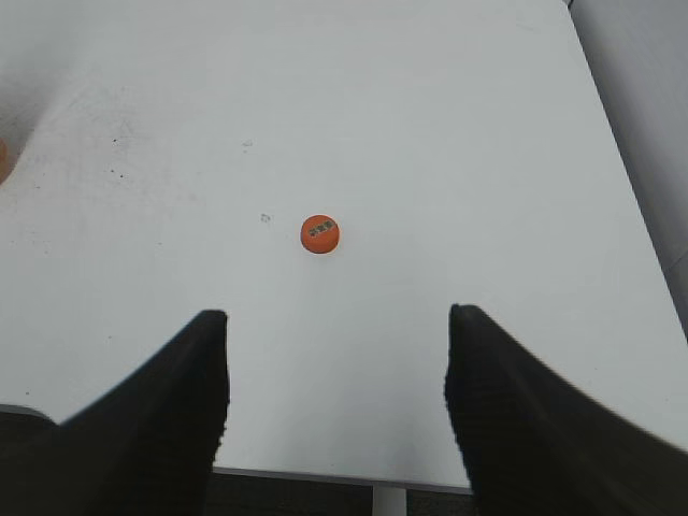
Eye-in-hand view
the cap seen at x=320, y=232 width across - 3 centimeters
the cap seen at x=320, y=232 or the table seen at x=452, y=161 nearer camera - the cap
